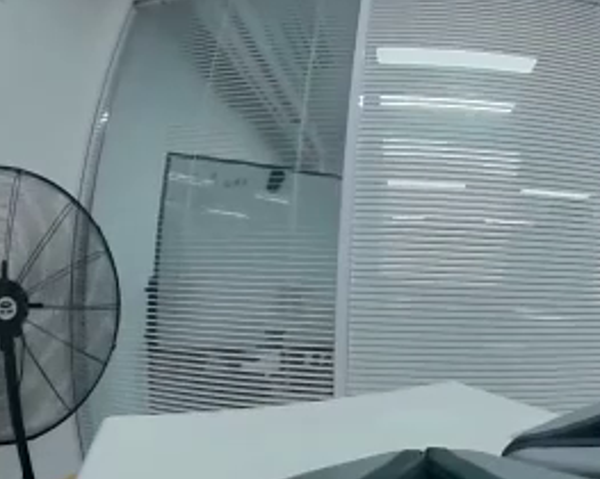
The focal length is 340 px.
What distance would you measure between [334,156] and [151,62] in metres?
0.98

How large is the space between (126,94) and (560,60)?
5.691 feet

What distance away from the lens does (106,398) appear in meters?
1.43

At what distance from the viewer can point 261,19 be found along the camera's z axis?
131.3 cm

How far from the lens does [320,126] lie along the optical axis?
1168mm

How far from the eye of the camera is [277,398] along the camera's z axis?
3.664ft

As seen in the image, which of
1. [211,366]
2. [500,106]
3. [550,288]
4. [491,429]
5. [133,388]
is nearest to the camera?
[491,429]

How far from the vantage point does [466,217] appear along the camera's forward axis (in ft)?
3.08

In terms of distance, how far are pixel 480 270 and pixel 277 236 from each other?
673 millimetres

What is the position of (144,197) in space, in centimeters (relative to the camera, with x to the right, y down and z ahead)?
(-62.4, -17.1, 142.1)

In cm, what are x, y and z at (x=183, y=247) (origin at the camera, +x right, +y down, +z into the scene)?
(-43.5, 2.6, 133.5)

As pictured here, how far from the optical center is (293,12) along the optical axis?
1.27 m

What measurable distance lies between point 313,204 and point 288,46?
62.3 cm

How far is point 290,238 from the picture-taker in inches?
45.88

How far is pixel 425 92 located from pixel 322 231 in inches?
22.28

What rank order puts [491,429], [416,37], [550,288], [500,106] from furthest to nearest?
[416,37] > [500,106] > [550,288] > [491,429]

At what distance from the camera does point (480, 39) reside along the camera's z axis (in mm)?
1001

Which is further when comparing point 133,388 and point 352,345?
point 133,388

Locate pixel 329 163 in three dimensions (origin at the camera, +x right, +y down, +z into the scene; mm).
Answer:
(91, -252, 1140)

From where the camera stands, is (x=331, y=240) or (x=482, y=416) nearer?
(x=482, y=416)

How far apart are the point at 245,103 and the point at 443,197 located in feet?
2.60

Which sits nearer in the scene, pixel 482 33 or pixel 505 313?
pixel 505 313

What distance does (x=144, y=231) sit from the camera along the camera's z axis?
1.41m
